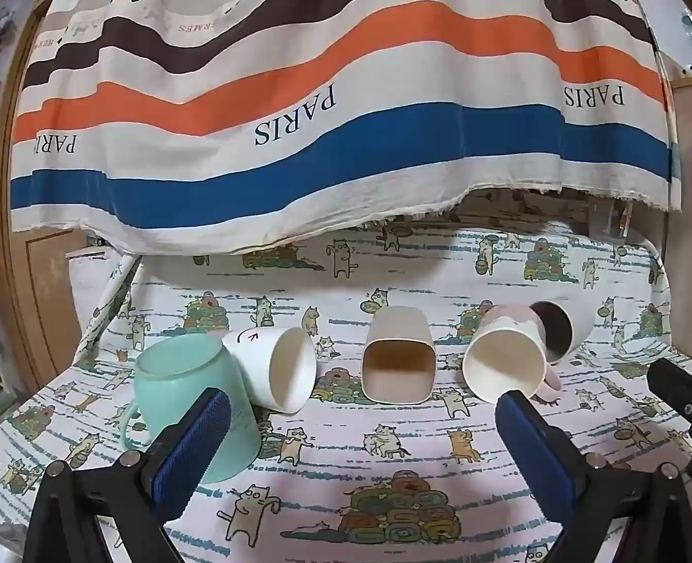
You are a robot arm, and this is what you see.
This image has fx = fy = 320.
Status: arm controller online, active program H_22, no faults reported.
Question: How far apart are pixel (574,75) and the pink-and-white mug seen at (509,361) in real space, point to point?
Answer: 471 millimeters.

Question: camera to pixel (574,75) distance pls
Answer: 326 millimeters.

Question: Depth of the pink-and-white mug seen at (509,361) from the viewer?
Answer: 275 millimeters.

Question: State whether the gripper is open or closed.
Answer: Open

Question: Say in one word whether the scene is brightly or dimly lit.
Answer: Brightly

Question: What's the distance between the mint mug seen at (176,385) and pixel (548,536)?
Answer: 254 millimeters.

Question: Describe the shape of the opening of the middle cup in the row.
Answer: Rounded square

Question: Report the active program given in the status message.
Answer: H_22

